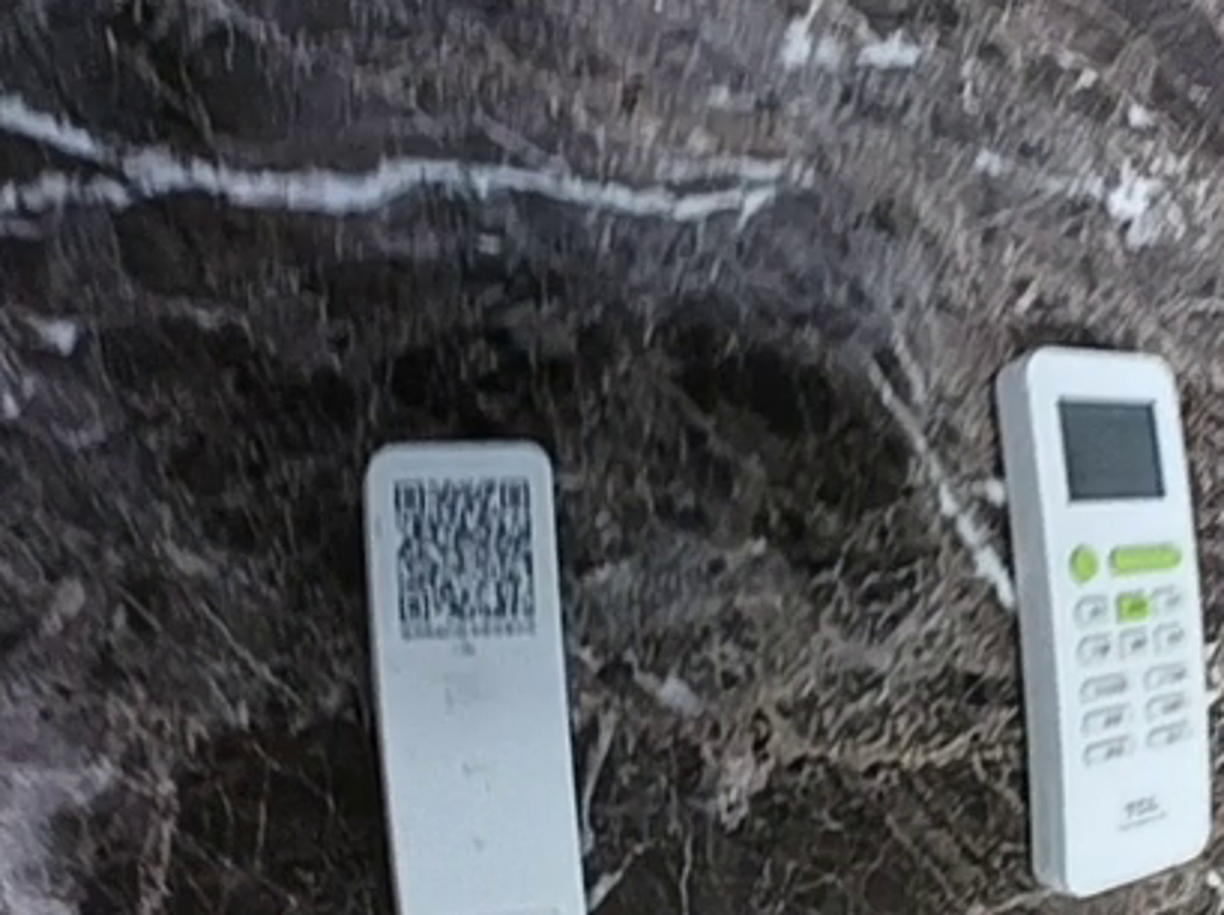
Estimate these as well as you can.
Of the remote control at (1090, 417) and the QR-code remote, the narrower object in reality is the QR-code remote.
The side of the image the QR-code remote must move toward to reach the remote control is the right.
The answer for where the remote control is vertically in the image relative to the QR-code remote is up.
